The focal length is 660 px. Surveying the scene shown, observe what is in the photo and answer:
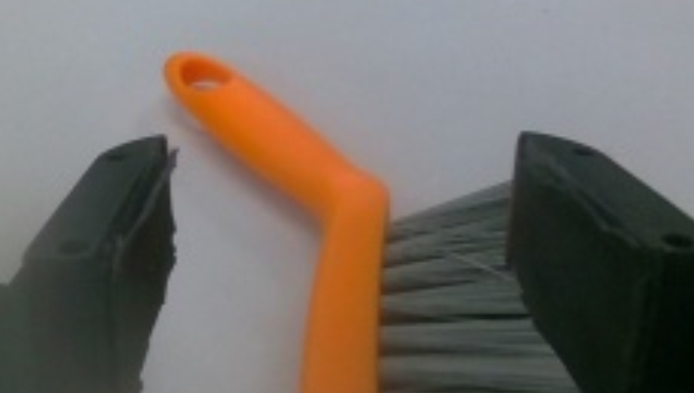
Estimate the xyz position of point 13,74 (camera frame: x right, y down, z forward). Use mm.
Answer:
(-139, -50, 259)

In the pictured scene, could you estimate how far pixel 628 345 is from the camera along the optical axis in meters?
0.076

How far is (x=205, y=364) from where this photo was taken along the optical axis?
0.521 ft

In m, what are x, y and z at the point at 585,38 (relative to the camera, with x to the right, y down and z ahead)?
(0.091, -0.061, 0.257)

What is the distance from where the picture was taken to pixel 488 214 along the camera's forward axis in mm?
189

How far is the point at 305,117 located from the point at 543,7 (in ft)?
0.387

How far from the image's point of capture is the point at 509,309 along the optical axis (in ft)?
0.544

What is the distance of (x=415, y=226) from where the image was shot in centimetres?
18.8

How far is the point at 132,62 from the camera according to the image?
0.261m

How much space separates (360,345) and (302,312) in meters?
0.023

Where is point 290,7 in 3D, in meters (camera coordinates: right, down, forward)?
(-0.025, -0.084, 0.288)

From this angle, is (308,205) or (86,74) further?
(86,74)

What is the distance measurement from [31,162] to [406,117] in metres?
0.129

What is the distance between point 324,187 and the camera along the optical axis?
0.190 m

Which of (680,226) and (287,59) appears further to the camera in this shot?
(287,59)

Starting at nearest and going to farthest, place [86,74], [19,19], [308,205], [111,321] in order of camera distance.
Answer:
[111,321] < [308,205] < [86,74] < [19,19]

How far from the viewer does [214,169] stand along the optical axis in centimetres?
21.0

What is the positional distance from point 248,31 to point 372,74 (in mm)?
63

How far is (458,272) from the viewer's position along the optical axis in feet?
0.574

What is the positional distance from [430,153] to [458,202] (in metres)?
0.024

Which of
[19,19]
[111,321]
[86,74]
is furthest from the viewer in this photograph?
[19,19]

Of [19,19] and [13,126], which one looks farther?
[19,19]

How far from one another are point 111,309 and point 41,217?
0.145m
